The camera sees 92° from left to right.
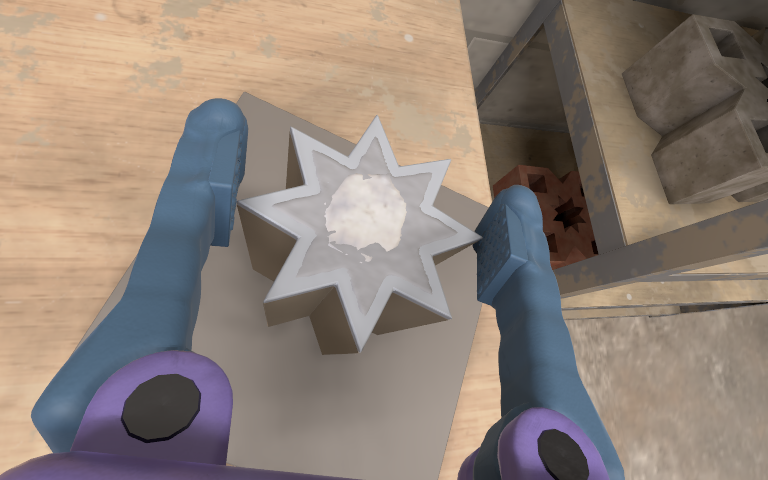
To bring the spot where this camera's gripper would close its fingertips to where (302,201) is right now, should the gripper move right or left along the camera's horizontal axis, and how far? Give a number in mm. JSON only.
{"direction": "left", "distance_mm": 23}

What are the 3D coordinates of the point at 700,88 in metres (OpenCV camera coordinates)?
(0.376, -0.180, 0.445)

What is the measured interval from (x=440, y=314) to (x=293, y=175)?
0.08 meters

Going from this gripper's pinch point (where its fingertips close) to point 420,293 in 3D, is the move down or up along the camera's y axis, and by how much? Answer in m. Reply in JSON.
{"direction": "down", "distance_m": 0.039}

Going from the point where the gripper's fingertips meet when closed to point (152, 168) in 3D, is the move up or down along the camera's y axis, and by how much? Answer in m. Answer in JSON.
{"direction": "up", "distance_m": 0.025}

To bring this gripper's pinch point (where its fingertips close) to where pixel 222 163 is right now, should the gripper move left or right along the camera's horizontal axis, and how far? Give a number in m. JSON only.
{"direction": "left", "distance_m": 0.038}

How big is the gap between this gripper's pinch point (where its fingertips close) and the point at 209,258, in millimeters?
147

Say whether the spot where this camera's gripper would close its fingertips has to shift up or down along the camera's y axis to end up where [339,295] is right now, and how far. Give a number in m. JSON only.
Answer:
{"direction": "down", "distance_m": 0.038}

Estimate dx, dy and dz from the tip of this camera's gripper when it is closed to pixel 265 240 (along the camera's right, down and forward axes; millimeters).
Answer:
(-40, 21, 6)

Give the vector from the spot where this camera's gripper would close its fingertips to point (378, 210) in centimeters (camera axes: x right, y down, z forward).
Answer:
(0.2, 1.1, -0.7)

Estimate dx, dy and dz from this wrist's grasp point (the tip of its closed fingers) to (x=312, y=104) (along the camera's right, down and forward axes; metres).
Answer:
(-0.051, -0.083, 0.154)

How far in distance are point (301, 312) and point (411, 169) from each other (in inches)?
3.38

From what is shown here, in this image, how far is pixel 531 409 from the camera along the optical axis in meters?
0.07

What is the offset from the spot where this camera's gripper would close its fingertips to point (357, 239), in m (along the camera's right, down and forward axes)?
(-0.005, 0.021, -0.012)

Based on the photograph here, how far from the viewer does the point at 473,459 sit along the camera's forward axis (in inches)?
3.05

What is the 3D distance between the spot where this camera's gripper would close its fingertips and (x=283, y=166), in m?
0.15

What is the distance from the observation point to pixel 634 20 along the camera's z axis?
0.58m

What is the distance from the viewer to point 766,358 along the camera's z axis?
1512mm

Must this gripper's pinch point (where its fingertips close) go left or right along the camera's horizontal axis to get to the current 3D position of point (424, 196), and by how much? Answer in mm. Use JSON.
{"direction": "right", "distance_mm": 18}

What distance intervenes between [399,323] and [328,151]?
0.08 metres
